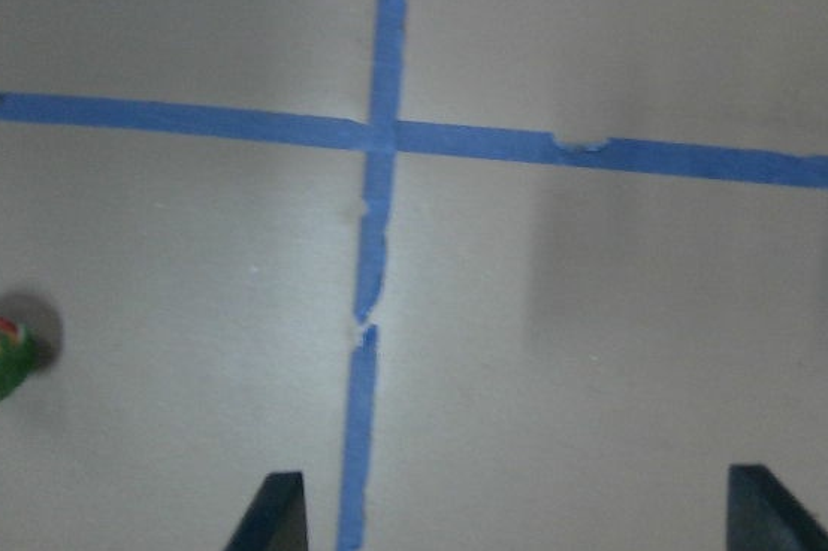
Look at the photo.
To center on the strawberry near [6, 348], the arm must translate left.
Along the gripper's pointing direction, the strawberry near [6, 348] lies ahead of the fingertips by 8.7 centimetres.
